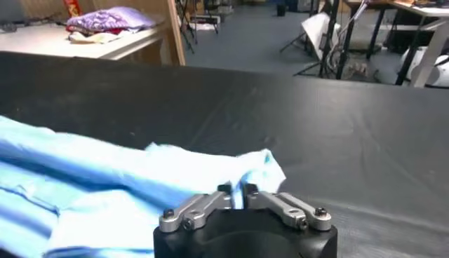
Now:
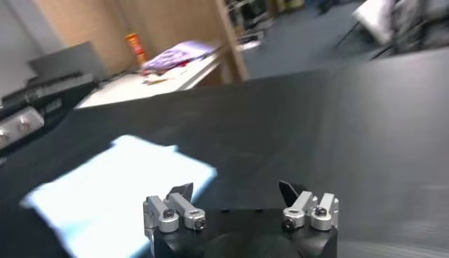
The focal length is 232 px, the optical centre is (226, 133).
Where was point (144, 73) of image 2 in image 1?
[69, 29]
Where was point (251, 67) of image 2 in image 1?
[198, 51]
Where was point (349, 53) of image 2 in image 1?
[290, 60]
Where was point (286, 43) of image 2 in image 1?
[240, 35]
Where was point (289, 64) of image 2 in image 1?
[237, 56]
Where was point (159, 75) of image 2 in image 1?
[85, 36]
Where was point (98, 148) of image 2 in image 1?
out of view
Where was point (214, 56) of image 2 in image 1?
[151, 31]
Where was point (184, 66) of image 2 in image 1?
[115, 33]
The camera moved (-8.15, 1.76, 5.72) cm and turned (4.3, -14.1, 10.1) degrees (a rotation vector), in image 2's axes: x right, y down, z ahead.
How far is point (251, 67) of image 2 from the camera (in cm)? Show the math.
In image 1: (198, 51)
Lens distortion: small
Corrected for the turn = (198, 51) rotated by (-4.3, 14.1, -10.1) degrees = (243, 72)
Parallax in x = 243 - 251 = -8 px, too small to triangulate
Depth by eye ≈ 345.0 cm
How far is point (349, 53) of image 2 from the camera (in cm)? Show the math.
In image 1: (290, 60)
Lens distortion: small
Corrected for the turn = (290, 60) rotated by (-4.3, 14.1, -10.1) degrees = (341, 57)
Parallax in x = 341 - 349 = -8 px, too small to triangulate
Depth by eye ≈ 268.3 cm
